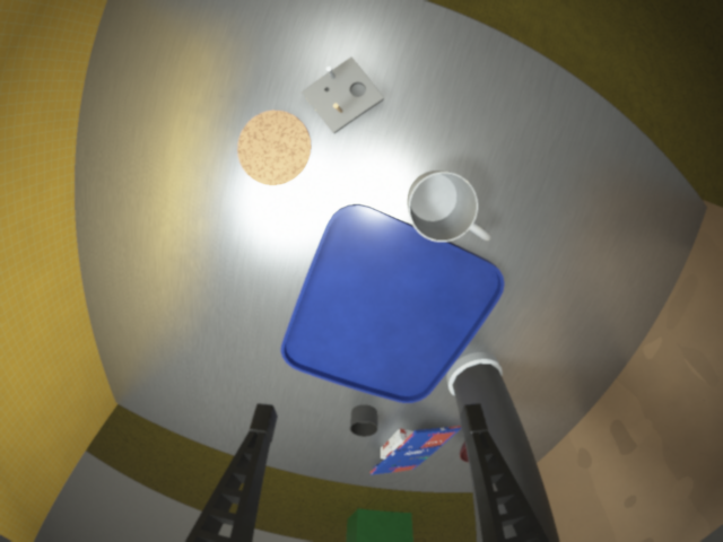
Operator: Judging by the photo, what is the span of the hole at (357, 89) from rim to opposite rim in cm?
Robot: 1.7 centimeters
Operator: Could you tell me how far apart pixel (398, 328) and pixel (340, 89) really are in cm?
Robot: 30.7 centimeters
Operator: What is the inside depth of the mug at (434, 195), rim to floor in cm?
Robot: 5.5 centimeters
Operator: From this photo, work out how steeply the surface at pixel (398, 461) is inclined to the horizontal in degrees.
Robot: 18°
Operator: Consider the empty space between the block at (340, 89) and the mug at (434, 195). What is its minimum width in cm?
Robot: 8.9 centimeters
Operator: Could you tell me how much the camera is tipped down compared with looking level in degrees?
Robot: 66°
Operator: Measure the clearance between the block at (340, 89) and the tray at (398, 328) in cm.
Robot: 8.3 centimeters
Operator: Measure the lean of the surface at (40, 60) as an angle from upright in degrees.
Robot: 0°
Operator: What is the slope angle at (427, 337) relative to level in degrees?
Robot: 0°
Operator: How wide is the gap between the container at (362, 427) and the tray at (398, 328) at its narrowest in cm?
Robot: 4.1 centimeters
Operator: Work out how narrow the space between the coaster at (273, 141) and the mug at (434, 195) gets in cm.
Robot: 11.5 centimeters
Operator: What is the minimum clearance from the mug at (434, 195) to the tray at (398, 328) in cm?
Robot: 0.8 centimeters
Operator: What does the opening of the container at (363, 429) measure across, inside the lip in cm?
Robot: 4.5 centimeters
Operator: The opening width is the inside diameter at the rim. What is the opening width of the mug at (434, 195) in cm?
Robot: 6.8 centimeters
